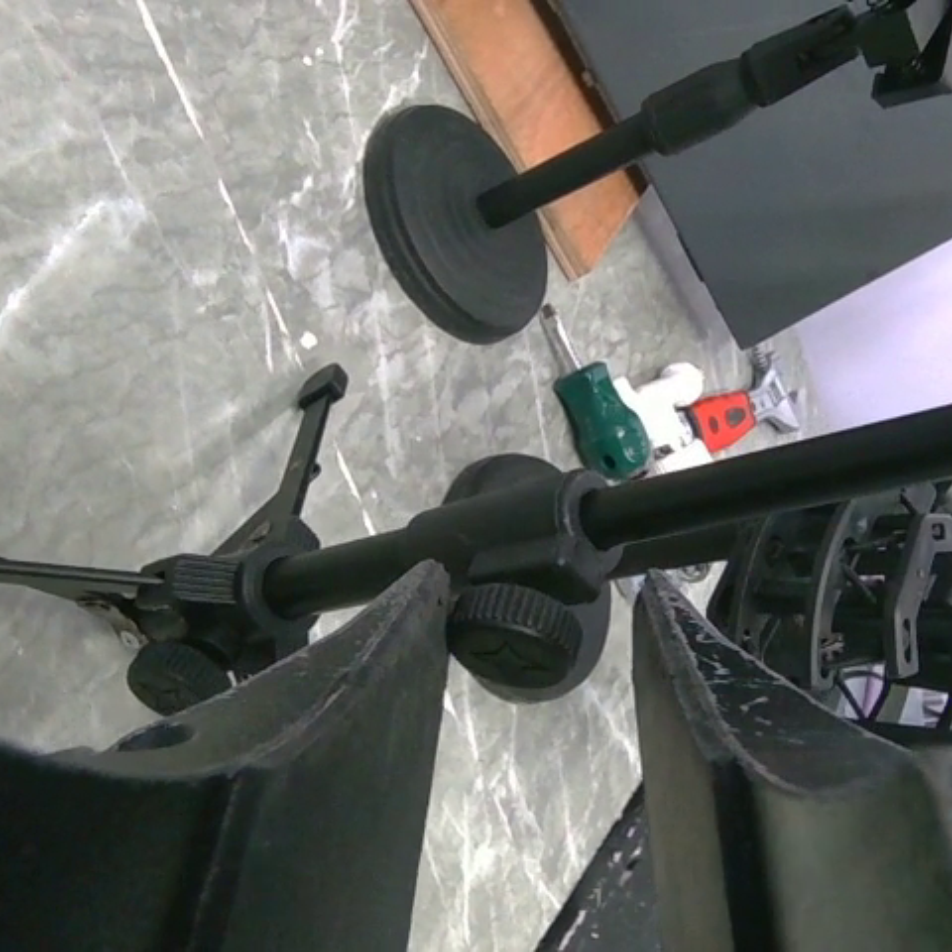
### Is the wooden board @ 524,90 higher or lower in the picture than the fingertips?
Higher

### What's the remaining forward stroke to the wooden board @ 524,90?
36.8 cm

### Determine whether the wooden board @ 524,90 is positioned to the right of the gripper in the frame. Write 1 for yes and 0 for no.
0

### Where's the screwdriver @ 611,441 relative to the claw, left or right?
Right

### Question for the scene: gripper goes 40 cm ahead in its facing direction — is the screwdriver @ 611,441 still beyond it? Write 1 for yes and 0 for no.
0

